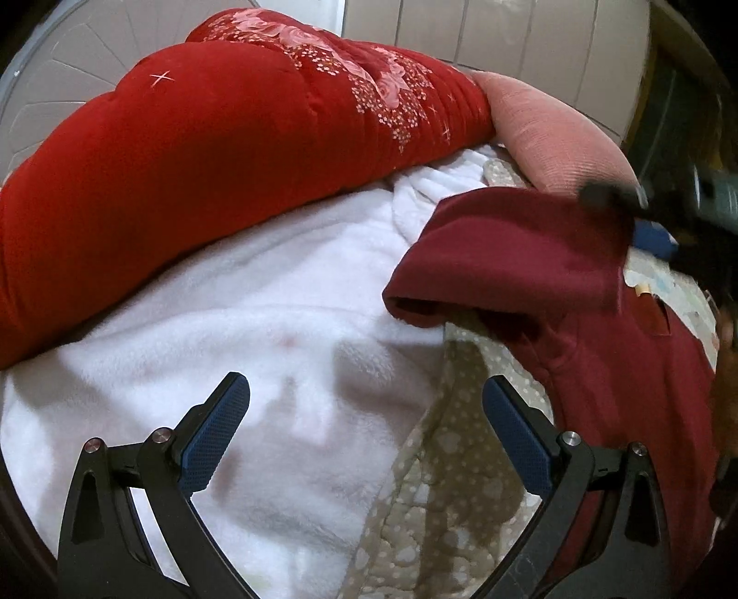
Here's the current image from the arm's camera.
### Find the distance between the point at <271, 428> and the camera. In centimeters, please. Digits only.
13.5

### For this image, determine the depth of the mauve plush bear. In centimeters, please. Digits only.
can't see any mauve plush bear

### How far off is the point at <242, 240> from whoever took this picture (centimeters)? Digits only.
21.5

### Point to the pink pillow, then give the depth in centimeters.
<553, 134>, 32.9 centimetres

